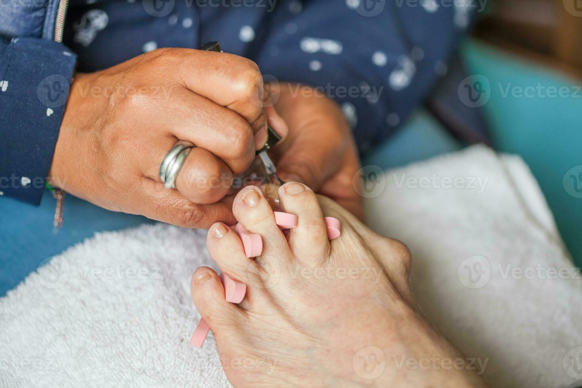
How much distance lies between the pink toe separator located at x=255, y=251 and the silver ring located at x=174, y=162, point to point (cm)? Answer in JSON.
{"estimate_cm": 5.3}
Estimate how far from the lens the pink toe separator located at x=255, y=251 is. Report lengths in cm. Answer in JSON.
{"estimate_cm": 28.5}
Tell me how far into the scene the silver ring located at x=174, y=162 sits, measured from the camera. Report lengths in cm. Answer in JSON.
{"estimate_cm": 27.2}
